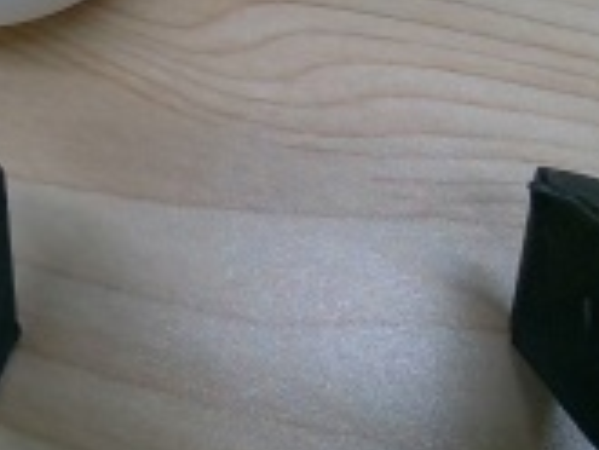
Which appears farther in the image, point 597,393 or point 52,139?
point 52,139

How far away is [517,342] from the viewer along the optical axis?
0.109 meters

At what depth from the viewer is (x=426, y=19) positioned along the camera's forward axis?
13.3 cm

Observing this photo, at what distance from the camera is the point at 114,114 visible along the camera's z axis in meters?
0.118

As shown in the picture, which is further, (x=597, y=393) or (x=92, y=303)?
(x=92, y=303)

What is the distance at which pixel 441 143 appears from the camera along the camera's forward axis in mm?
122

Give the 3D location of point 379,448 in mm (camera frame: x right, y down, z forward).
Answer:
(10, 28, 102)

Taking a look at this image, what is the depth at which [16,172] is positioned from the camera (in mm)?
112

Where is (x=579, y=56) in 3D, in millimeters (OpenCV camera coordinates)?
(45, -27, 133)

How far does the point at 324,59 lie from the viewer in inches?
4.99

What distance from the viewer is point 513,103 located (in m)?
0.127

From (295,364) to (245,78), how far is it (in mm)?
46

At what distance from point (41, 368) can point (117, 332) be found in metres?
0.011

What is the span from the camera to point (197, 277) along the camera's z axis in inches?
4.28

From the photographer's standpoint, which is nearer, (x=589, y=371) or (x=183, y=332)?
(x=589, y=371)

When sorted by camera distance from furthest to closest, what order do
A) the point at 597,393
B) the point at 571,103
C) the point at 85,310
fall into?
the point at 571,103, the point at 85,310, the point at 597,393

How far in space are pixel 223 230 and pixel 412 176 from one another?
2.9 cm

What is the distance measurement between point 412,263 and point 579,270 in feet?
0.106

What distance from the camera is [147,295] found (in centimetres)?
10.7

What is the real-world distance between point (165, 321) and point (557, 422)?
5.2 cm

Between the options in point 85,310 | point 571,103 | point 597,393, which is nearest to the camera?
point 597,393

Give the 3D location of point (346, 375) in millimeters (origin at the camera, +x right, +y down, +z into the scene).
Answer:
(6, 20, 105)
